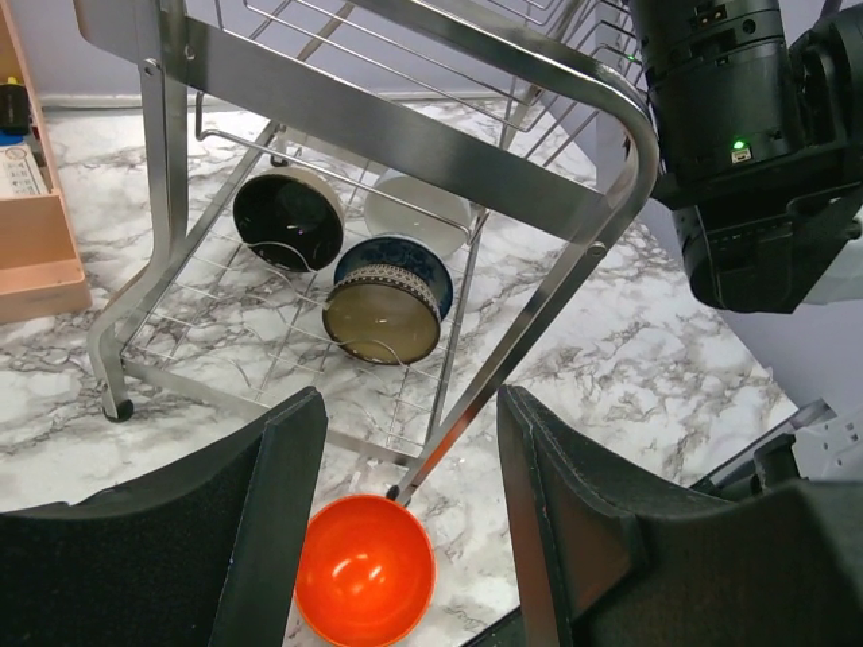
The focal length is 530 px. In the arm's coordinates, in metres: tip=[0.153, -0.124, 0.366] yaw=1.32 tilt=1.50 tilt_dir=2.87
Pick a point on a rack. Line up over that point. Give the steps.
Rack: pixel (277, 59)
Where the gripper would land: (293, 599)
Offset right in the image ≈ -0.060 m
Offset up in the image ≈ 0.135 m
Image right, in the arm's axes = (cos(yaw), sin(yaw)) = (cos(1.32), sin(1.32)) = (0.248, 0.969)
Image up, in the arm's axes = (-sin(yaw), cos(yaw)) = (-0.969, 0.248)
Move = offset right * image right + offset up * image up = -0.060 * (0.248, 0.969) + 0.135 * (-0.969, 0.248) = (-0.146, -0.025) m
New position = tip + move = (0.153, -0.124) + (-0.146, -0.025) = (0.007, -0.149) m
Length of the move = sqrt((-0.146)^2 + (-0.025)^2) = 0.148 m
Lined up before moving (within 0.02 m)? 0.148 >= 0.02, so no
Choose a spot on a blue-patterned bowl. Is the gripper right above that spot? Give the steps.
Blue-patterned bowl: pixel (399, 250)
Where the gripper would land: (293, 599)
Offset right in the image ≈ 0.044 m
Offset up in the image ≈ 0.276 m
Image right, in the arm's axes = (cos(yaw), sin(yaw)) = (cos(1.32), sin(1.32)) = (0.248, 0.969)
Image up, in the arm's axes = (-sin(yaw), cos(yaw)) = (-0.969, 0.248)
Move = offset right * image right + offset up * image up = 0.044 * (0.248, 0.969) + 0.276 * (-0.969, 0.248) = (-0.257, 0.111) m
New position = tip + move = (0.153, -0.124) + (-0.257, 0.111) = (-0.104, -0.013) m
Length of the move = sqrt((-0.257)^2 + 0.111^2) = 0.280 m
Lined up (within 0.02 m)? 0.280 >= 0.02, so no
